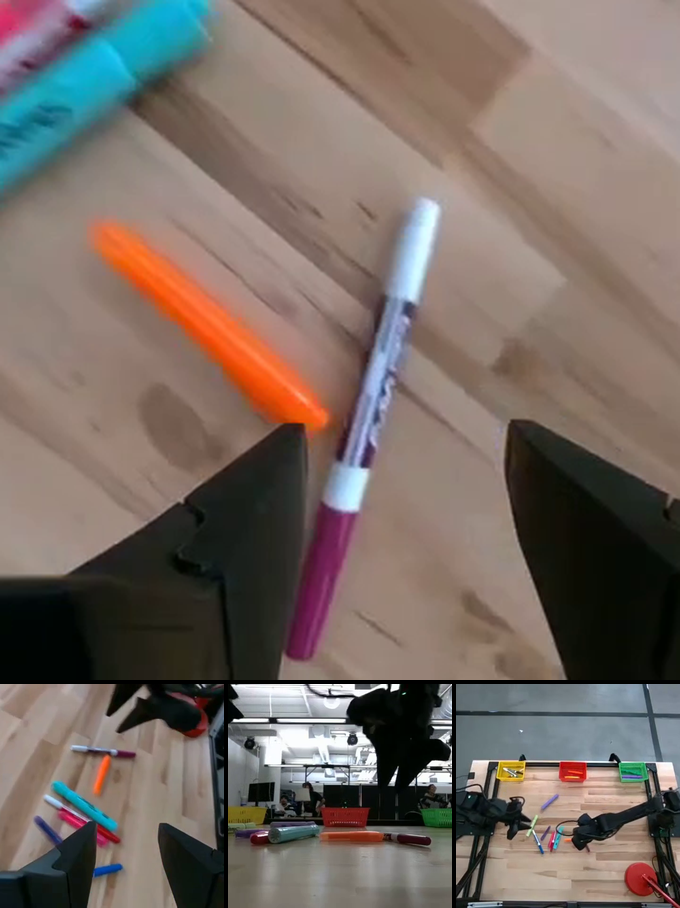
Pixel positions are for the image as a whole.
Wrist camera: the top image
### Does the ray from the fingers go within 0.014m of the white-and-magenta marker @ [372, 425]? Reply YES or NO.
NO

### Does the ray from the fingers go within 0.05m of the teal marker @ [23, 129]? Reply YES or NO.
NO

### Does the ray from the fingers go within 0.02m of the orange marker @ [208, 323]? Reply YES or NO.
NO

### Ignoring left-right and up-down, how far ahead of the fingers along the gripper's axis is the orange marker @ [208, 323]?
0.073m

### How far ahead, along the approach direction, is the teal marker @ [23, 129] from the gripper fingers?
0.086m

